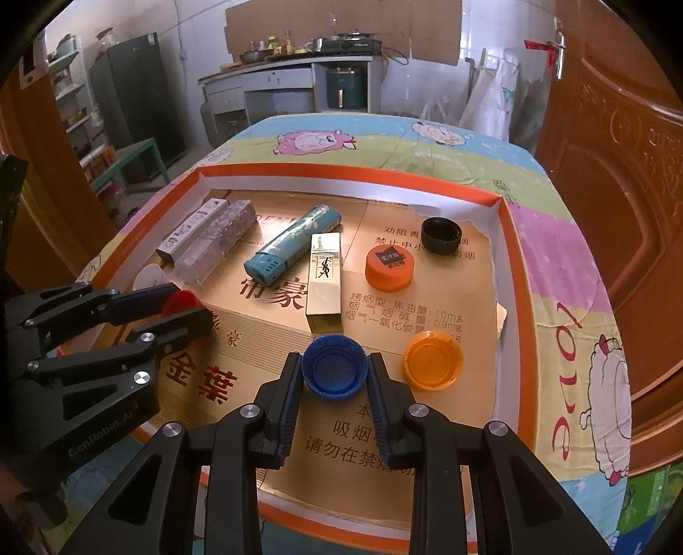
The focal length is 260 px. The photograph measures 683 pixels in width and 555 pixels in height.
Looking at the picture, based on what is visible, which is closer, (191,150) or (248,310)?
(248,310)

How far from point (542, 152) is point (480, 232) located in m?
0.81

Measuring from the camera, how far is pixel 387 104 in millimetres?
1462

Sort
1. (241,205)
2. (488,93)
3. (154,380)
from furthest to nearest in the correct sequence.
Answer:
(488,93)
(241,205)
(154,380)

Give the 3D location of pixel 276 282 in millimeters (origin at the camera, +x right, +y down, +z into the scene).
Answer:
(-38, -6, 163)

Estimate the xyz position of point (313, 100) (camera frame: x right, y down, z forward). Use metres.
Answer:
(-0.159, -1.313, 1.449)

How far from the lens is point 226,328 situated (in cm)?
14.5

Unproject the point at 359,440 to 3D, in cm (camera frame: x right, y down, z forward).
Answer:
(1.0, 6.9, 10.8)

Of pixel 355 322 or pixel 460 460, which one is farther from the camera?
pixel 355 322

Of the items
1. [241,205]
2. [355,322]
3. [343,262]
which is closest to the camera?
[355,322]

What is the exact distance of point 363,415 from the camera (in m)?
0.12

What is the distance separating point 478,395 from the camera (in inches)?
4.47

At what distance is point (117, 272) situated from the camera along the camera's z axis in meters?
0.17

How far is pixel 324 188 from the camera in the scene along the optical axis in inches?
8.55

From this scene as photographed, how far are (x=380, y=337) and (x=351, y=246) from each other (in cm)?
7.1

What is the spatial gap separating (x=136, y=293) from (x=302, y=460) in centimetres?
13.3

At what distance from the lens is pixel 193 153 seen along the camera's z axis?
2076 millimetres

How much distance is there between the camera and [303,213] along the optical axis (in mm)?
212

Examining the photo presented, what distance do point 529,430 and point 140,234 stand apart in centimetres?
30.2

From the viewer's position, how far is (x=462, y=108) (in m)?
1.33

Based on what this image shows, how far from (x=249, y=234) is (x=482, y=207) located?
7.41 inches

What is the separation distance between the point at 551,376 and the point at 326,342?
0.461 ft

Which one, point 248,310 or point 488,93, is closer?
point 248,310
